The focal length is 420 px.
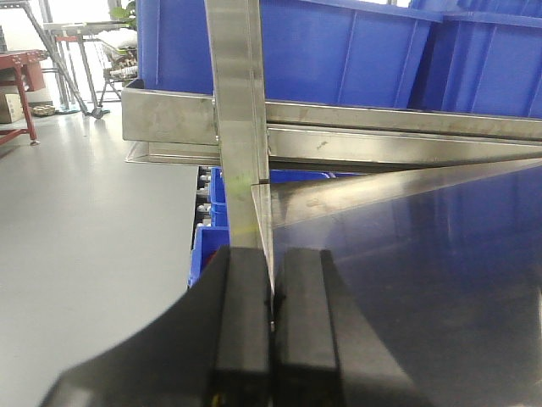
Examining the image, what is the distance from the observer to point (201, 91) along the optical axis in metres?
0.64

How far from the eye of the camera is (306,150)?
1.881 ft

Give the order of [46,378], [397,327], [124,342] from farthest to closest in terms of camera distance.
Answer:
[46,378] → [397,327] → [124,342]

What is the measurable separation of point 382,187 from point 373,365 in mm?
495

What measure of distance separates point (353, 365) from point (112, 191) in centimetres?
246.7

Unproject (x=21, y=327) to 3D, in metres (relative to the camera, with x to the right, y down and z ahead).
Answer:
(-0.763, 0.453, 1.346)

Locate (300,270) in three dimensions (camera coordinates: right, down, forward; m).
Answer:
(0.010, 0.021, 0.103)

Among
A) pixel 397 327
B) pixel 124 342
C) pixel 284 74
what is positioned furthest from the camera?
pixel 284 74

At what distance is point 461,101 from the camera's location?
0.66 meters

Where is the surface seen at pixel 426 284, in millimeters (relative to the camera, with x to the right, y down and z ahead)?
(134, 81, 343)

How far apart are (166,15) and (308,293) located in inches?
23.37

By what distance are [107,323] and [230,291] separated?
1.40 meters

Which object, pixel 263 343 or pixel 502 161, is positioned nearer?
pixel 263 343

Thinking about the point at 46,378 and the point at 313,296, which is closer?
the point at 313,296

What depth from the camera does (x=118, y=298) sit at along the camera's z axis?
4.767 feet

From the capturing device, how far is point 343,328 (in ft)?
0.27

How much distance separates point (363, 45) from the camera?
2.171 ft

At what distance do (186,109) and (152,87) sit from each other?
10.4 centimetres

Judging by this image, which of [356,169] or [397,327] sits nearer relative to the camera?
[397,327]

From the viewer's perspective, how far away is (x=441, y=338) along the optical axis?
0.913ft

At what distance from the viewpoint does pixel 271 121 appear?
23.33 inches

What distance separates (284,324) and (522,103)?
0.73 m

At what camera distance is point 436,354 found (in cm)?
26.4
